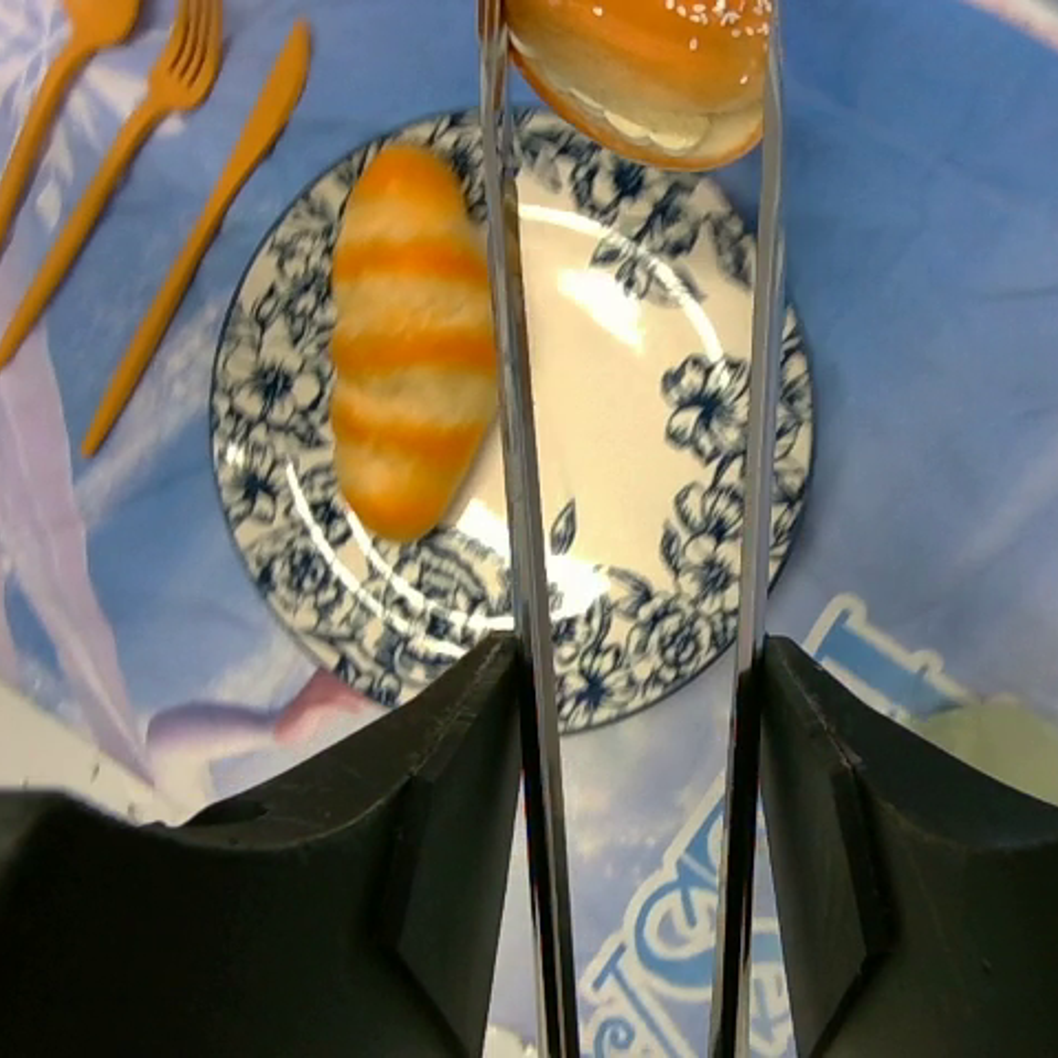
Between the ridged golden roll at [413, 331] and the bun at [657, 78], which has the larger pixel column number, counting from the image's left edge: the bun or the ridged golden roll?
[A] the bun
[B] the ridged golden roll
Answer: A
Sweeping your eyes right to left across the picture, which one do you see second, the bun or the ridged golden roll?
[A] the ridged golden roll
[B] the bun
Answer: A
